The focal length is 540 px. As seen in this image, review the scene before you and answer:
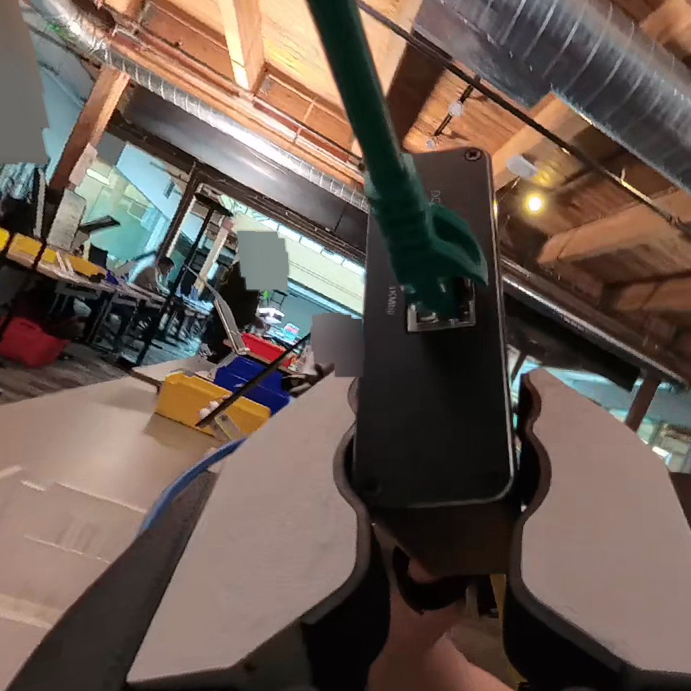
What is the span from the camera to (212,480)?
95 millimetres

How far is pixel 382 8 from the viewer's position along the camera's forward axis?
429.0 centimetres

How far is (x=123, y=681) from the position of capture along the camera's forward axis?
0.212ft

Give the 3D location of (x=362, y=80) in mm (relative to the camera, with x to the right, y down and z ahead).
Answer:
(4, -38, 86)

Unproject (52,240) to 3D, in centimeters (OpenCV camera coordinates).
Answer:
(-155.0, -54.3, 353.2)

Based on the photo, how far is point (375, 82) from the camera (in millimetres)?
87

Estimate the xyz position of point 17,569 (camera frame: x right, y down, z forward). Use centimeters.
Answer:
(-26.9, 19.7, 51.1)

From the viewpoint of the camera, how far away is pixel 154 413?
5.075 feet

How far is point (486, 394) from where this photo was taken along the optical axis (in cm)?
9.7

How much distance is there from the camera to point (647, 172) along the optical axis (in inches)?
157.79

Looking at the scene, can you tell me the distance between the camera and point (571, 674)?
5.9 centimetres

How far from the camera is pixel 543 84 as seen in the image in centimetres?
258.4
